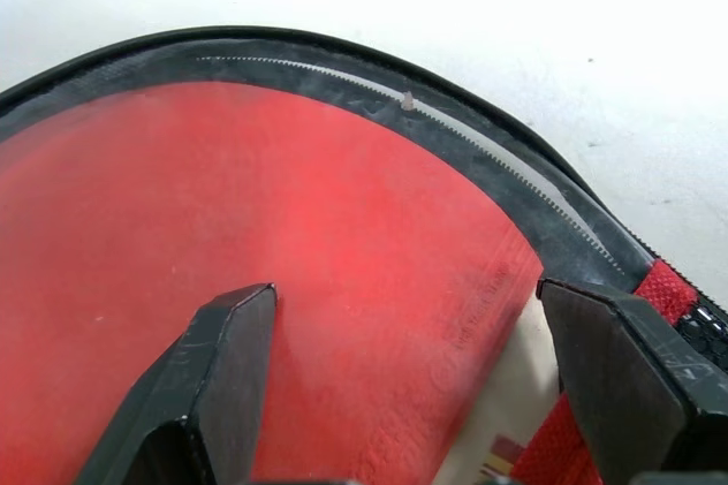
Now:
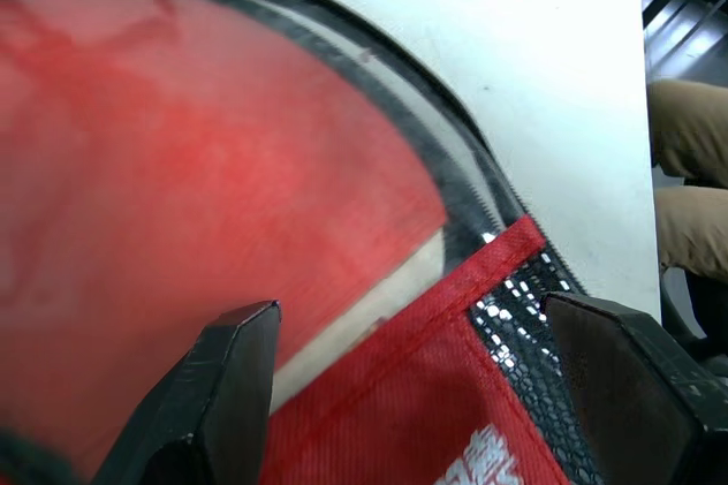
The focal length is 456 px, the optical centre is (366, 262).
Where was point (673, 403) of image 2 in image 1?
on the gripper
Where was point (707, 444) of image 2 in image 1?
on the gripper
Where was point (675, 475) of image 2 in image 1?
on the gripper
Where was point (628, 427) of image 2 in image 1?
on the gripper
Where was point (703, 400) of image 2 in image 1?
on the gripper
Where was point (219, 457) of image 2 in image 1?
on the gripper
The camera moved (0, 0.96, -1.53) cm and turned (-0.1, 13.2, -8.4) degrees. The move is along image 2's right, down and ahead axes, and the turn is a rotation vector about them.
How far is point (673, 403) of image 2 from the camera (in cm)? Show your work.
Same point in image 1: it moves with the camera, so can't triangulate
Estimated depth ≈ 6.3 cm
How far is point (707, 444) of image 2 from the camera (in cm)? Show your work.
Same point in image 1: it moves with the camera, so can't triangulate
Estimated depth ≈ 5.8 cm
